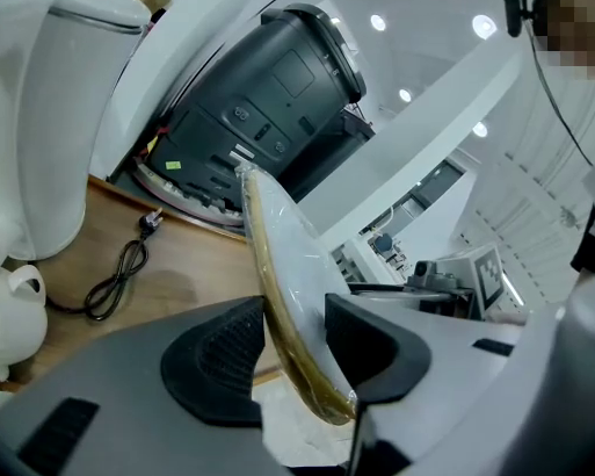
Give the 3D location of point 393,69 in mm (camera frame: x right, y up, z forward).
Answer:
(2874, 4831, 3309)

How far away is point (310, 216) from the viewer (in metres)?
0.807

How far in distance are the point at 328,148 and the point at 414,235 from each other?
5.073 meters

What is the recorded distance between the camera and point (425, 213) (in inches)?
186.44

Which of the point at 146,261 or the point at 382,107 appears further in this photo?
the point at 382,107

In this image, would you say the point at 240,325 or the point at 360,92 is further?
the point at 360,92

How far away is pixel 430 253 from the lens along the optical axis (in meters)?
4.388

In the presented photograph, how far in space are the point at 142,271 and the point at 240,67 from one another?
672 millimetres

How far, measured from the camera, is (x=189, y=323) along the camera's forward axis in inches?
2.41

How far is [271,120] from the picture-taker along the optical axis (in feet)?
1.963

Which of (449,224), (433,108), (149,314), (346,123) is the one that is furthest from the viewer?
(449,224)

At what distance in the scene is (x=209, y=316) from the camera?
69 millimetres

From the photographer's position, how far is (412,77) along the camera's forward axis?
10.307 feet

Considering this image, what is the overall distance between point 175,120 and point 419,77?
5.974m

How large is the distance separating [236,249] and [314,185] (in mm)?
855

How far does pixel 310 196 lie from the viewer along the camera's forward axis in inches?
33.03

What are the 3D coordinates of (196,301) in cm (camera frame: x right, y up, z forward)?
(-15.7, -10.3, 24.9)

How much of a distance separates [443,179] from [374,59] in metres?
4.446

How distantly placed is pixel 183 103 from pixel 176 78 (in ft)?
0.689

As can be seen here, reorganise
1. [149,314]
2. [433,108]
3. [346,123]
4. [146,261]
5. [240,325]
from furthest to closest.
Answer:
[346,123]
[433,108]
[146,261]
[149,314]
[240,325]

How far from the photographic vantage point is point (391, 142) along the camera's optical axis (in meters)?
0.638

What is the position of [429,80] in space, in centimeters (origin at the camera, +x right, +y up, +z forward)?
(357.6, 404.0, 283.6)

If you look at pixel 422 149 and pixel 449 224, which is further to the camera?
pixel 449 224
